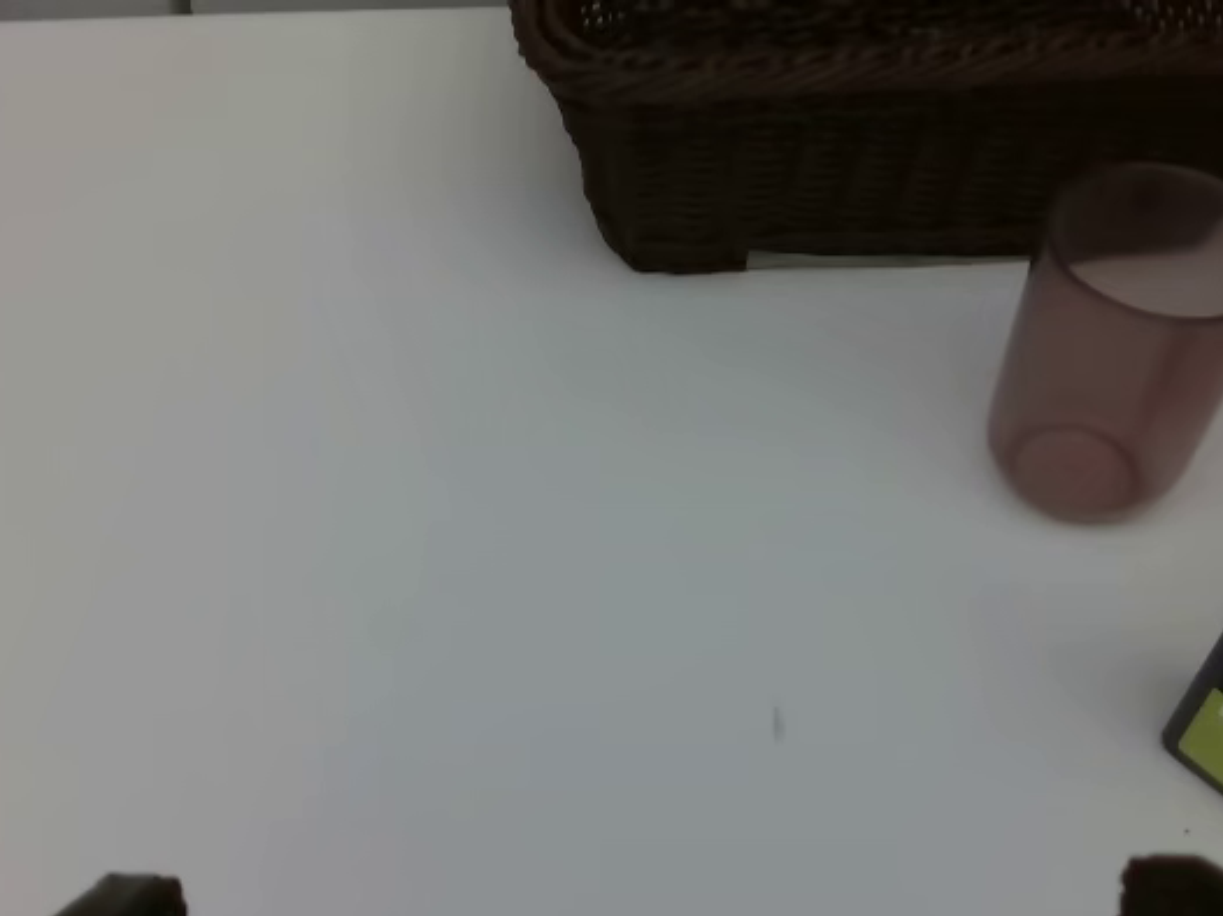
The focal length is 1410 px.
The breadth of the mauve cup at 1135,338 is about 3 inches.
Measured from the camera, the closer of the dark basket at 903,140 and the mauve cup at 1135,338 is the mauve cup.
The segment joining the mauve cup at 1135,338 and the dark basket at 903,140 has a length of 5 inches.
